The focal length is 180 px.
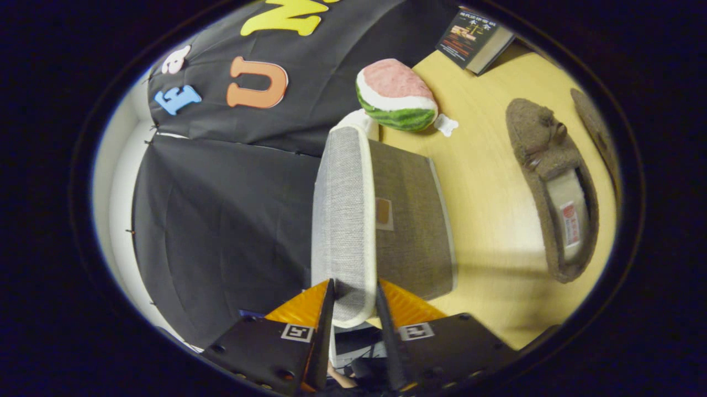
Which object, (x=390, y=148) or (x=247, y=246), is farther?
(x=247, y=246)

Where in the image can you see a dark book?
(475, 38)

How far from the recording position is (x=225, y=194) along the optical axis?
771 millimetres

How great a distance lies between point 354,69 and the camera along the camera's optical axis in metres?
0.474

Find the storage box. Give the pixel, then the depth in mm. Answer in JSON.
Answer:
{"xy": [411, 231], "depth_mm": 215}

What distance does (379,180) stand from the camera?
0.222 m

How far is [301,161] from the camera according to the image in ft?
3.211

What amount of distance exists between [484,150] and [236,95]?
3.010 feet

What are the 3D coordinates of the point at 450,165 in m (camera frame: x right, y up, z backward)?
(0.170, 0.076, -0.291)

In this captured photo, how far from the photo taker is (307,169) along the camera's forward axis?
0.993 m

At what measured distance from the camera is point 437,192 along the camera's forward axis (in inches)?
11.42

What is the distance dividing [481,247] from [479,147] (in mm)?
187

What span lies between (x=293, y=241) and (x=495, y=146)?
38.89 inches

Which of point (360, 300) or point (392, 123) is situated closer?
point (360, 300)

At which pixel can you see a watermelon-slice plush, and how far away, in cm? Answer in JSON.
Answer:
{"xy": [395, 95], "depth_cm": 26.9}

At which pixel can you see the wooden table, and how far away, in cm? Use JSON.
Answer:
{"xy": [489, 237], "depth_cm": 20.7}

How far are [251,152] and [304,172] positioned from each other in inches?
14.03

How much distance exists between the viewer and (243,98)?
1.745ft

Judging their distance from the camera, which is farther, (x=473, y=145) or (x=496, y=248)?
(x=473, y=145)

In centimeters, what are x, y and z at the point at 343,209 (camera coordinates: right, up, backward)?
(-1.3, -0.8, -15.4)

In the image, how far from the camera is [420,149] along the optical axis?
362 millimetres

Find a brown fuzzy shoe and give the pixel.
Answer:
(552, 187)
